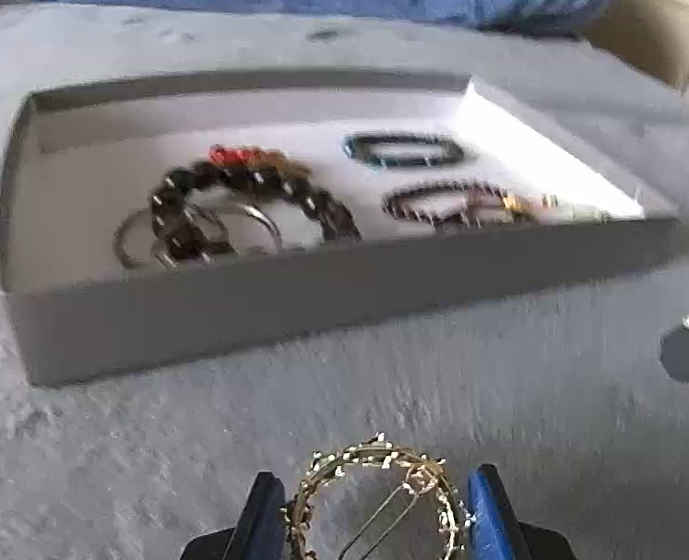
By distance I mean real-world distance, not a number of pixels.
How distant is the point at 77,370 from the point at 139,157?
0.527ft

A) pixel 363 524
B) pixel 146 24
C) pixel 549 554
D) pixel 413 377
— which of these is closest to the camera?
pixel 549 554

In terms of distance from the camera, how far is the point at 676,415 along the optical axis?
179 mm

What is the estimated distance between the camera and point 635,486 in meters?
0.150

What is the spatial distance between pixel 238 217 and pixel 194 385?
0.323ft

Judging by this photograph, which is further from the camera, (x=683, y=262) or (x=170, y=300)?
(x=683, y=262)

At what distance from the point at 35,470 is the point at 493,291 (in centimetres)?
17.1

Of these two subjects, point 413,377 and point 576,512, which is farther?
point 413,377

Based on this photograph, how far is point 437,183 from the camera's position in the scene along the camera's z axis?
28.9 cm

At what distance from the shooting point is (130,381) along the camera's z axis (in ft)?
0.523

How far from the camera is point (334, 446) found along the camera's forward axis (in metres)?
0.151

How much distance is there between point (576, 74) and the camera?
0.721m

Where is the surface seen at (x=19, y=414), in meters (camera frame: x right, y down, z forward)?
(-0.095, 0.036, 0.142)

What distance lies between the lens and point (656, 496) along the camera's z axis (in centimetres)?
14.7

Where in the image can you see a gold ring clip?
(374,530)

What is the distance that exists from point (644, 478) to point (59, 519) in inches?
6.70

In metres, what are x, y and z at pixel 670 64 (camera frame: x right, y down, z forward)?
(0.923, -0.657, 1.372)

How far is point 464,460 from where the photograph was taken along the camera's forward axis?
0.153m
